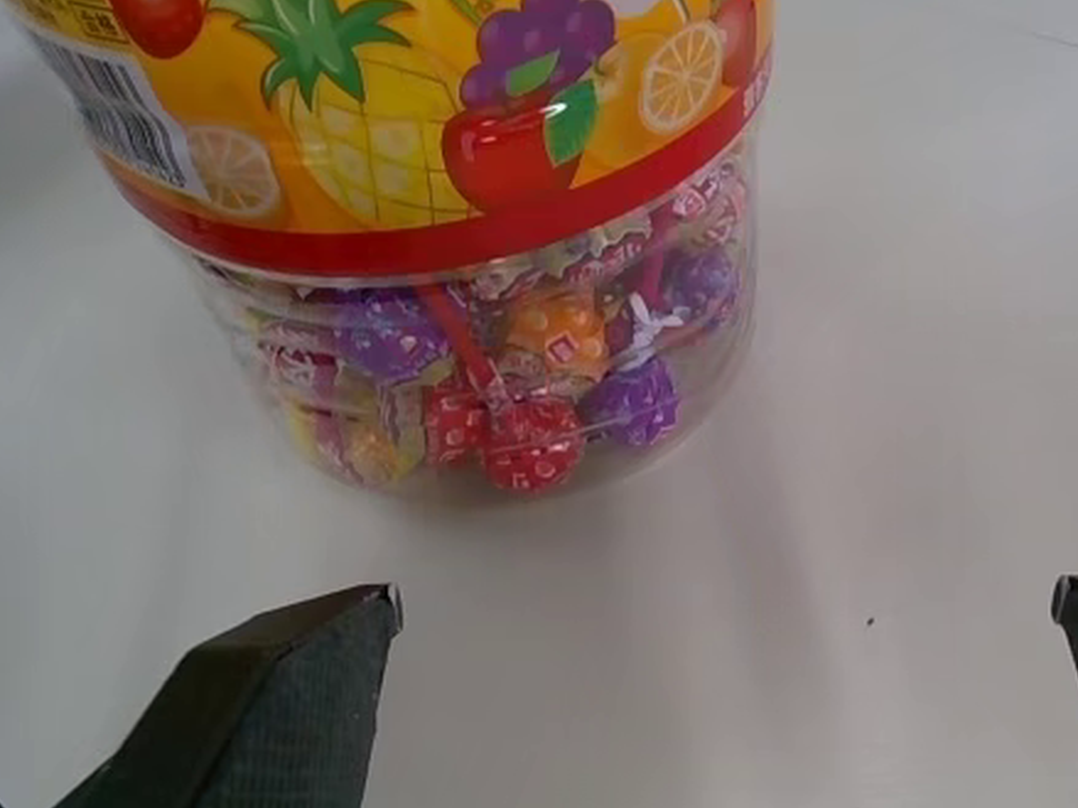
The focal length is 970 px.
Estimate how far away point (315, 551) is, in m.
0.217
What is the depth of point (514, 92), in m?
0.142
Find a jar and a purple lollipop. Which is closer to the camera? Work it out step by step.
Jar: at (448, 185), depth ~ 15.0 cm
Purple lollipop: at (384, 335), depth ~ 17.7 cm
Comparison: 15.0 < 17.7
Closer: jar
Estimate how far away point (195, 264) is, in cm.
17.6
